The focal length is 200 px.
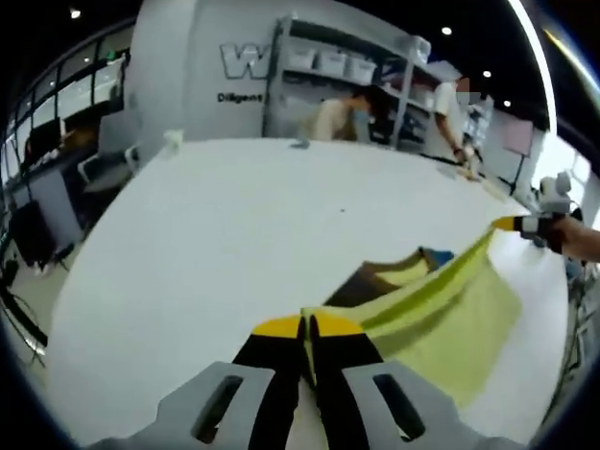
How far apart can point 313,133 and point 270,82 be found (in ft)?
4.947

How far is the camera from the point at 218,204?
342 mm

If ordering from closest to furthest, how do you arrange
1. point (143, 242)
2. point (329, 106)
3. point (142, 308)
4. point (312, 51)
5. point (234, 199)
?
point (142, 308)
point (143, 242)
point (234, 199)
point (329, 106)
point (312, 51)

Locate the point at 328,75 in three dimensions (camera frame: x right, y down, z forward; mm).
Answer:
(270, -1454, 1581)

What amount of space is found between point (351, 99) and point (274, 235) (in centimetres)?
119.9

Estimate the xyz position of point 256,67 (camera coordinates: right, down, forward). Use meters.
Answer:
(-0.515, -1.829, 1.819)

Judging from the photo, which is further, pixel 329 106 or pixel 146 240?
pixel 329 106

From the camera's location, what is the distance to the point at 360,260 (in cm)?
27.1

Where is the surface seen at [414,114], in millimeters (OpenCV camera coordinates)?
(1840, -1796, 2578)

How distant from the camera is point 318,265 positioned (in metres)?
0.255

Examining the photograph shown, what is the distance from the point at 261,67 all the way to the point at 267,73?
4.17 inches

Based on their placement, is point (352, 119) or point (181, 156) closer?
point (181, 156)

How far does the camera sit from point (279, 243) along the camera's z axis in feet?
0.922

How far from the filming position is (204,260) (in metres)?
0.234

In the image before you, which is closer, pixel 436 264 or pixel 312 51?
pixel 436 264

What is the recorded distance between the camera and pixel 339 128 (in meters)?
1.159

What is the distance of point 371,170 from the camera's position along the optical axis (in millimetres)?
626

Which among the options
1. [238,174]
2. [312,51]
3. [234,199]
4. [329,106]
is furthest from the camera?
[312,51]

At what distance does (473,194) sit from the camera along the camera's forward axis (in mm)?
708

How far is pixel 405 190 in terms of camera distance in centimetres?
52.9

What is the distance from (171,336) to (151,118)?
2.285 metres

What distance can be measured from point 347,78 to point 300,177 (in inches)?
73.26

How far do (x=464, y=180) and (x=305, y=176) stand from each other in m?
1.038
